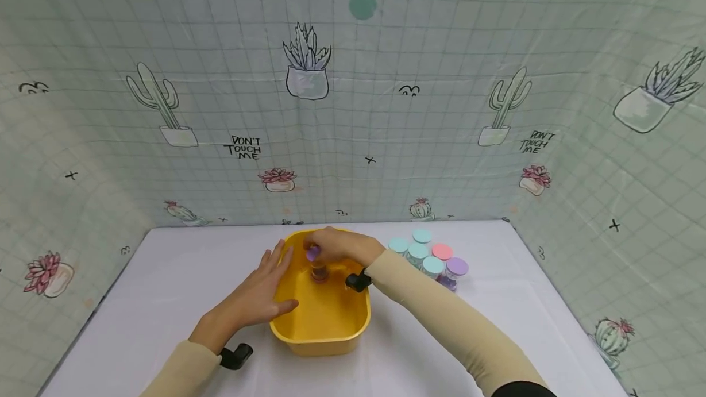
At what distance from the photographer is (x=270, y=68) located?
451 mm

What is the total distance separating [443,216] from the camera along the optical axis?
0.79m

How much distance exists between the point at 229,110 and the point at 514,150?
58.5 cm

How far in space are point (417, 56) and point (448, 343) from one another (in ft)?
1.54

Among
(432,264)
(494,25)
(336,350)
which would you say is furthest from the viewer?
(432,264)

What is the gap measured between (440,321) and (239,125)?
48.3 cm

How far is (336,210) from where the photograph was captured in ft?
2.44

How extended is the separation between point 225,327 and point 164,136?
1.291ft

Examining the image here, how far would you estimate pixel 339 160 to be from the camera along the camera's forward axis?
607 millimetres

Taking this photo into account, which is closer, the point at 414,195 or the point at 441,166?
the point at 441,166

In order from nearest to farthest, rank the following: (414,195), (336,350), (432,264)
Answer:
(336,350), (432,264), (414,195)

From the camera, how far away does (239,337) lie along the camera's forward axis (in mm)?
532

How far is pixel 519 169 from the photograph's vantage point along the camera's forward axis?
0.67 m

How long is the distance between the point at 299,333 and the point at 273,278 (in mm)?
156

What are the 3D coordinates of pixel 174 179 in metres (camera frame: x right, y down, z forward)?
(-0.389, -0.046, 0.609)

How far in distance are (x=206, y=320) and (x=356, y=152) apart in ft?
1.37

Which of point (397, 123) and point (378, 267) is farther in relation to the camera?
point (397, 123)

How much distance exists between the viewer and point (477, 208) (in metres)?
0.77

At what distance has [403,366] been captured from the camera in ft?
1.69

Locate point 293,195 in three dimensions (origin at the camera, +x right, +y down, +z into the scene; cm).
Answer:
(-14.8, -0.9, 69.1)

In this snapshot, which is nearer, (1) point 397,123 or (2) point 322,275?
(1) point 397,123

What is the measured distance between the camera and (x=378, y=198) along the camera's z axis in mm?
707

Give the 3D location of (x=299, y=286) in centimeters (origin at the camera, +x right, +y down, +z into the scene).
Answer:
(-12.1, 22.1, 63.1)
